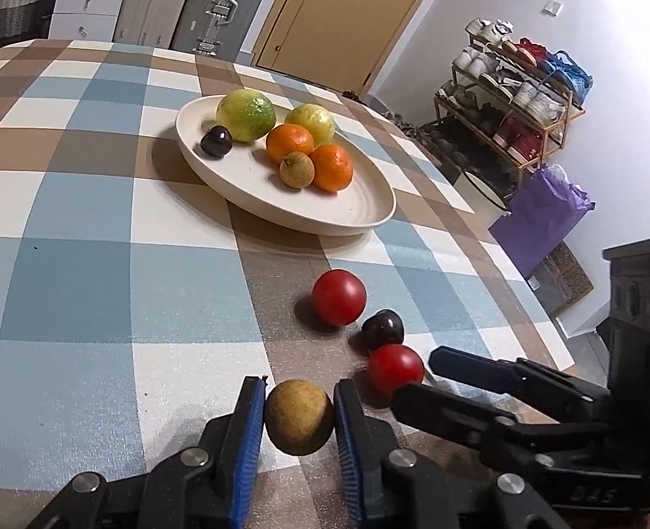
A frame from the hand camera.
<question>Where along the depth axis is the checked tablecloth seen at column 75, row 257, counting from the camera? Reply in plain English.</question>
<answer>Its depth is about 7.0 inches.</answer>
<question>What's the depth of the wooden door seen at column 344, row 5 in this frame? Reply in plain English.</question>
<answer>Depth: 96.3 inches.</answer>
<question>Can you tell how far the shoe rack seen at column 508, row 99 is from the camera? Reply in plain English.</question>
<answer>The camera is 62.4 inches from the shoe rack seen at column 508, row 99.</answer>
